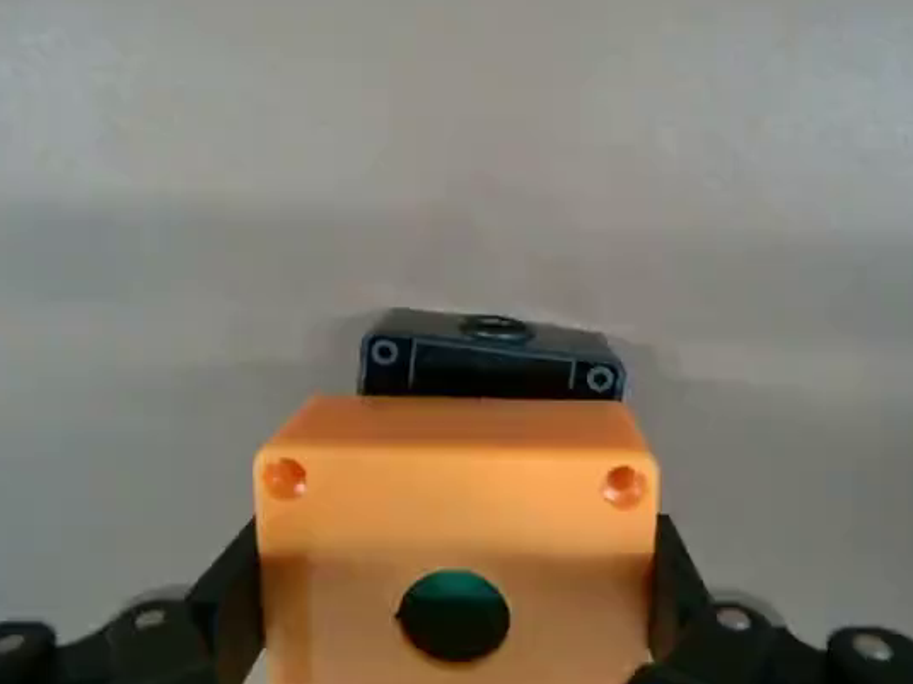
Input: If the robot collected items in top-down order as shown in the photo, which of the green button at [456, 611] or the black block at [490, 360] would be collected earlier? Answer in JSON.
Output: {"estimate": "the black block"}
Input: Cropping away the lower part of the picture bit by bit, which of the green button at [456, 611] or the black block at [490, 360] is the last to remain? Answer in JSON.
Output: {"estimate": "the black block"}
